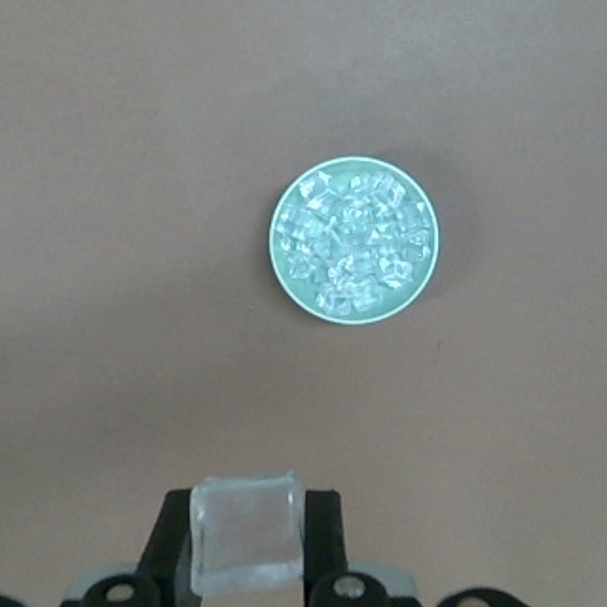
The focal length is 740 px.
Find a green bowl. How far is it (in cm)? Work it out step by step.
Position in the image: (344, 169)
Edge pixels: (270, 239), (437, 239)
Apparent size = 437 − 270 = 167 px
Real size ≈ 13.4 cm
Distance = focal length × real size ÷ apparent size = 740 × 13.4 ÷ 167 = 59.4 cm
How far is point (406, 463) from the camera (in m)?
0.671
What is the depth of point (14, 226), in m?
0.641
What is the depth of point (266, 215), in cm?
63.4
